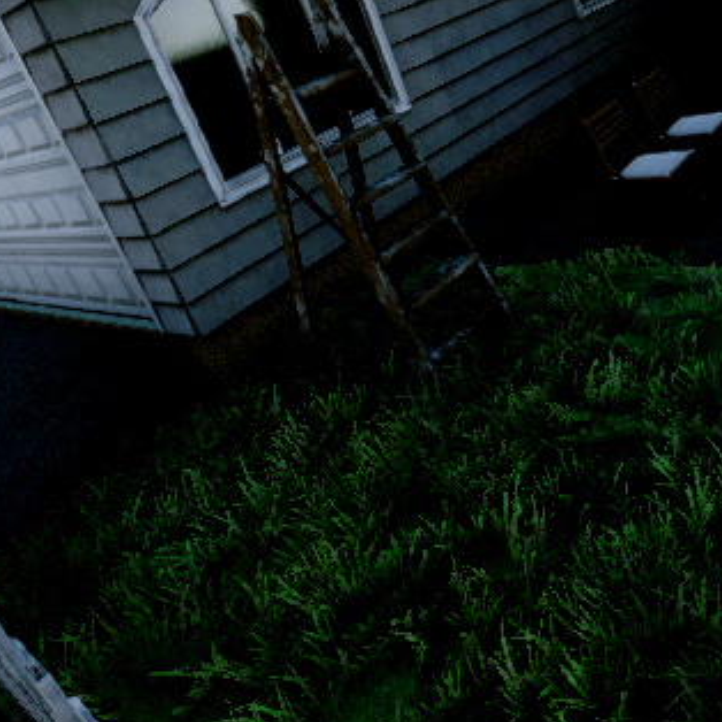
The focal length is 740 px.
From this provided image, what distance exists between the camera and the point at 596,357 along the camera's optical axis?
3810 millimetres

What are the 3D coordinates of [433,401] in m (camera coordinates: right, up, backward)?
(0.41, -0.19, -4.05)

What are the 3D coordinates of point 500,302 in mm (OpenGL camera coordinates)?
(829, 355, -4275)

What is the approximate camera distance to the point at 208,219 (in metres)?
5.07

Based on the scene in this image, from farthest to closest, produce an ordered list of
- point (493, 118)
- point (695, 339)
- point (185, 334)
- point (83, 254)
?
point (493, 118), point (83, 254), point (185, 334), point (695, 339)

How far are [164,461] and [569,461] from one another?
2603 millimetres

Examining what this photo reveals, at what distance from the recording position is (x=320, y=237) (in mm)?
5669

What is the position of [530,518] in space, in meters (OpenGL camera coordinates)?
(0.72, -0.63, -3.15)

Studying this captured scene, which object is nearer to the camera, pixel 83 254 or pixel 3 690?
pixel 3 690

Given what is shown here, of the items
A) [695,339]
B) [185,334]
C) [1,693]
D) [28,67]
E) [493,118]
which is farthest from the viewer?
[493,118]

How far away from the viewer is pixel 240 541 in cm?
403

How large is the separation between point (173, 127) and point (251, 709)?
3.40 meters

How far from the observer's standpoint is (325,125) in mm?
5622

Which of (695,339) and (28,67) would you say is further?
(28,67)

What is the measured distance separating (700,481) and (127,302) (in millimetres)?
4578

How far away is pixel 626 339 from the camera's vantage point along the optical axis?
156 inches

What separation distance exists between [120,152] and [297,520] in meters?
2.51

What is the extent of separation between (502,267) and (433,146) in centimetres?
175

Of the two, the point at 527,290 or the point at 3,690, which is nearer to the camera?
the point at 3,690

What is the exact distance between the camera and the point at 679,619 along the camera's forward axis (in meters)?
2.43

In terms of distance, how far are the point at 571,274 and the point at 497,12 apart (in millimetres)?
3529

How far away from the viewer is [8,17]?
14.8 ft

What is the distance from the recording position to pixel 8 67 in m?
5.21
